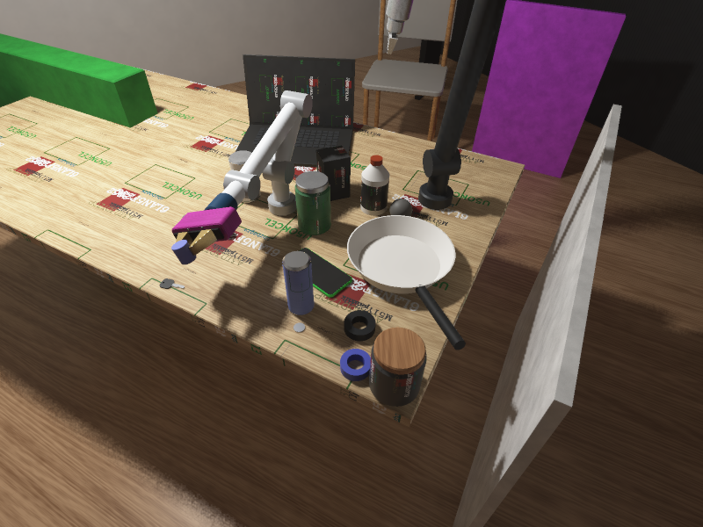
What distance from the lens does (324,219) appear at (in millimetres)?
1026

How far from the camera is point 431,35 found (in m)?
2.448

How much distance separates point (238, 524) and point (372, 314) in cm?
79.2

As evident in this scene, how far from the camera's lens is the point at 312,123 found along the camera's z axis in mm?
1433

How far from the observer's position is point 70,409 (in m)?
1.444

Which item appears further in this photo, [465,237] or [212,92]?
[212,92]

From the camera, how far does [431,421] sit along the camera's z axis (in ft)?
4.698

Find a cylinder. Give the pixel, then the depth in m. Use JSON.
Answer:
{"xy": [183, 252], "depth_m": 0.768}

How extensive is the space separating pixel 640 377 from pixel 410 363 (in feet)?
4.391

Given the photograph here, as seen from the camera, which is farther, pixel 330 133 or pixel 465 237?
pixel 330 133

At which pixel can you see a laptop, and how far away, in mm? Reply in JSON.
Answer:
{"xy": [306, 78], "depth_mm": 1358}

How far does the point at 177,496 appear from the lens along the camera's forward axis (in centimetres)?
125.5

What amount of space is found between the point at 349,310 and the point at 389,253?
0.195 metres

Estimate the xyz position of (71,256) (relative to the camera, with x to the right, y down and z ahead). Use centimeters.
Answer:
(-64.6, -1.5, 99.5)

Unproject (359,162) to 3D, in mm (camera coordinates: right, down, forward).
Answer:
(25, -304, 1303)

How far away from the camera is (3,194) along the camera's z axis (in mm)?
1160

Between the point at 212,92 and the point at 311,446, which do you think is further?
the point at 212,92

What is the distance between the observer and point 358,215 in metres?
1.114

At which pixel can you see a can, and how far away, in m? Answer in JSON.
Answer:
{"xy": [299, 282], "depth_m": 0.802}

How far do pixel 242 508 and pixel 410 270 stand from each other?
86.1cm
